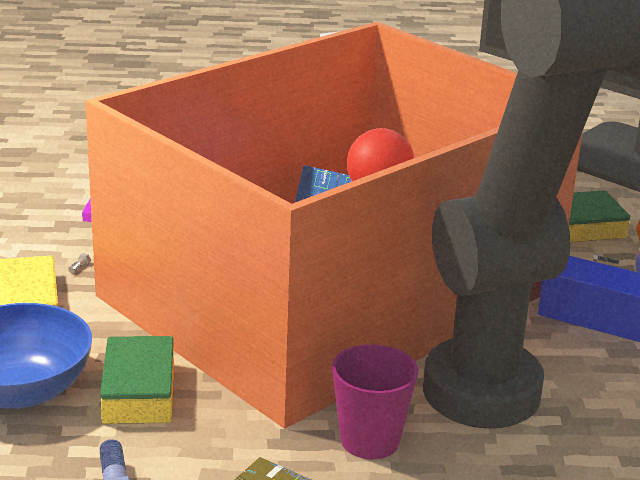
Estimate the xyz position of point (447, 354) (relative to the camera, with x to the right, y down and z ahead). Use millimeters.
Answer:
(120, 108, 1187)

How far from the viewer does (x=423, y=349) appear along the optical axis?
48.79 inches

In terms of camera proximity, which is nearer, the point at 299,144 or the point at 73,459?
the point at 73,459

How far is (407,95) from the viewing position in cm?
145.1

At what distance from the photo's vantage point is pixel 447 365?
117.0cm

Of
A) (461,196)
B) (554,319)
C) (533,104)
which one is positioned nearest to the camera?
(533,104)

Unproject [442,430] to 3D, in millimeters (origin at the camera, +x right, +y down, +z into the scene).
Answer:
(111, 172, 1140)

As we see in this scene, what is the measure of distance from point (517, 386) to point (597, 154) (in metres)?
0.611

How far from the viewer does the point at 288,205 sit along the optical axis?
3.402 feet

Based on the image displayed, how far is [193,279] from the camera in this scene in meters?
1.171

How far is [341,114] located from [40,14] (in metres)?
0.850

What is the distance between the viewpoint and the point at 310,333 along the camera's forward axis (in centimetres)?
110.7

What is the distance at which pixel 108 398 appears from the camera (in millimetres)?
1114

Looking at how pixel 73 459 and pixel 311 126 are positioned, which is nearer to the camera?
pixel 73 459

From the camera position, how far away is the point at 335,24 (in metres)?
2.131

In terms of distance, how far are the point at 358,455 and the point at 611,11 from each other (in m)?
0.439

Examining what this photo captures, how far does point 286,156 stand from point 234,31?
703 millimetres
